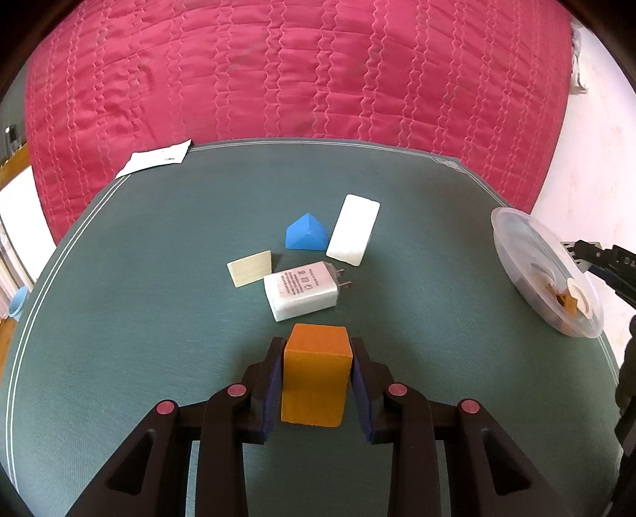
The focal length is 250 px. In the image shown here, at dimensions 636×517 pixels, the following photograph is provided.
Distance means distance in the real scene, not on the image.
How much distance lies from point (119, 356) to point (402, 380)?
7.66 inches

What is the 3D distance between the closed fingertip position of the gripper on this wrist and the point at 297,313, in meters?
0.03

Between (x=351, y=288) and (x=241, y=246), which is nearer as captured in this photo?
(x=351, y=288)

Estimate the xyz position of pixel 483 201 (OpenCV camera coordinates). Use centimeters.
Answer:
(29.3, -13.9, 35.1)

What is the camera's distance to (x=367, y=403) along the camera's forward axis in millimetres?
75

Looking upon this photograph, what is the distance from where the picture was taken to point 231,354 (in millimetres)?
142

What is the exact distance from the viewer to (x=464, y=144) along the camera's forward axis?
48.9cm

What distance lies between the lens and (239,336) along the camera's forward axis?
0.496ft

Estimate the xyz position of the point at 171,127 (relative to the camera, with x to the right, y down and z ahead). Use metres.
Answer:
(-0.304, -0.313, 0.363)

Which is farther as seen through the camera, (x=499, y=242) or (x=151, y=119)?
(x=151, y=119)

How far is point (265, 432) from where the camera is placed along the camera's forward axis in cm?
6.7

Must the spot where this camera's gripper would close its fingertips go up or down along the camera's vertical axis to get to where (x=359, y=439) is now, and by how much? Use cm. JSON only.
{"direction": "down", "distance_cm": 5.3}

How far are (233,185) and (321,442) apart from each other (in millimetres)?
291

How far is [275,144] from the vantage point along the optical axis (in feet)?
1.32

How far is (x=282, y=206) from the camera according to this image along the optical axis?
257 millimetres

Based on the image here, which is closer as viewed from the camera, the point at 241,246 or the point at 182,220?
the point at 241,246

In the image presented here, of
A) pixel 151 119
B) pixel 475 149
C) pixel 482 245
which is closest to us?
pixel 482 245

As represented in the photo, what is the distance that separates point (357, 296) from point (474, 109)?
615 mm

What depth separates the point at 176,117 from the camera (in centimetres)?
35.3

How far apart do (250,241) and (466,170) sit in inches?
20.81

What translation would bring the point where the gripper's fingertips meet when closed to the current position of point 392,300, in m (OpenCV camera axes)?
(0.056, -0.019, 0.052)

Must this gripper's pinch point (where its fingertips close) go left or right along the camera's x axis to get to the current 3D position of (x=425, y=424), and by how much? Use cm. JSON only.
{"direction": "right", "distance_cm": 3.2}

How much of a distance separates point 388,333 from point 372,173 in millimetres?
269

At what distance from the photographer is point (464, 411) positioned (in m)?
0.06

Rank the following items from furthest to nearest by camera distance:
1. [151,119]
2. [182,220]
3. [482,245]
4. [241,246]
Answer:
[151,119]
[482,245]
[182,220]
[241,246]

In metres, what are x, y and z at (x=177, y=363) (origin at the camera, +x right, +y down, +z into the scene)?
(-0.091, 0.054, 0.131)

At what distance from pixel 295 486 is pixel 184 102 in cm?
57.8
